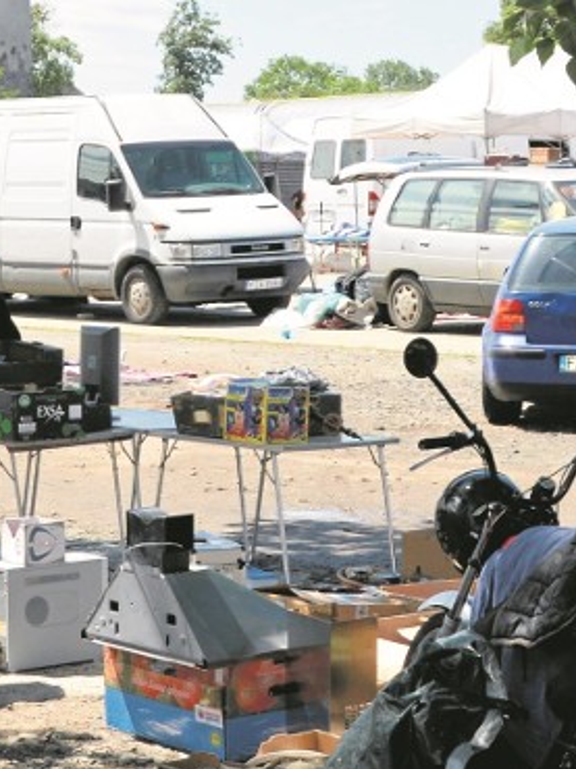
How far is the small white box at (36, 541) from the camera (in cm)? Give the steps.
Opposite edges: (0, 541), (66, 542)
Real span ≈ 27.5 cm
Span in the image = √((66 - 0)² + (542 - 541)²) = 66 px
Focal length ≈ 2210 px
Distance = focal length · real span / span in the image = 2210 · 27.5 / 66 = 920.8 cm
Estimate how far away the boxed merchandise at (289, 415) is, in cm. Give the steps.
Opposite edges: (286, 385), (286, 443)
Real span ≈ 25.5 cm
Span in the image = 443 - 385 = 58 px
Distance = focal length · real span / span in the image = 2210 · 25.5 / 58 = 971.6 cm
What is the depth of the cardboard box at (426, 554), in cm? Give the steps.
Opposite edges: (399, 572), (462, 572)
Real span ≈ 27.5 cm
Span in the image = 462 - 399 = 63 px
Distance = focal length · real span / span in the image = 2210 · 27.5 / 63 = 964.7 cm
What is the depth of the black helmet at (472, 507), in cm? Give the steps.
Opposite edges: (503, 474), (443, 553)
Real span ≈ 28.0 cm
Span in the image = √((503 - 443)² + (553 - 474)²) = 99 px
Distance = focal length · real span / span in the image = 2210 · 28.0 / 99 = 625.1 cm
